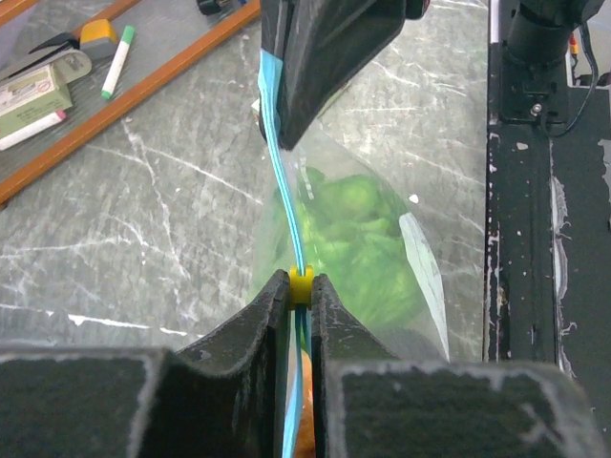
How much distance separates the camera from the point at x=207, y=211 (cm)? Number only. 47.5
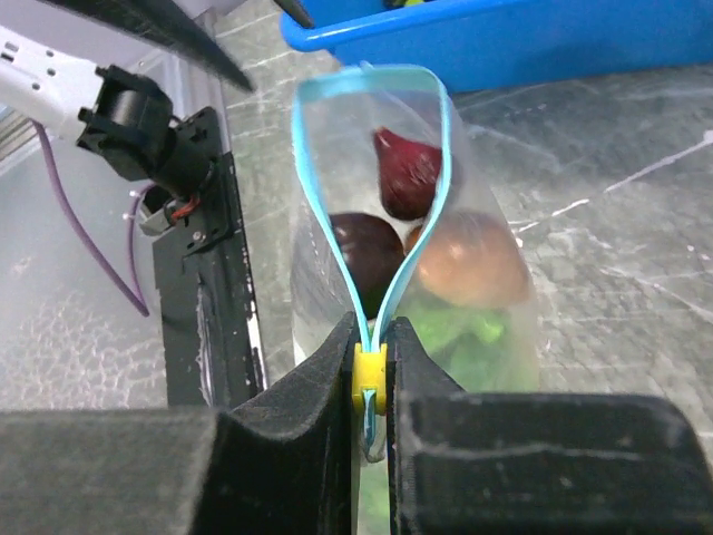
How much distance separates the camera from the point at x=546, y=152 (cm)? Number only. 39.5
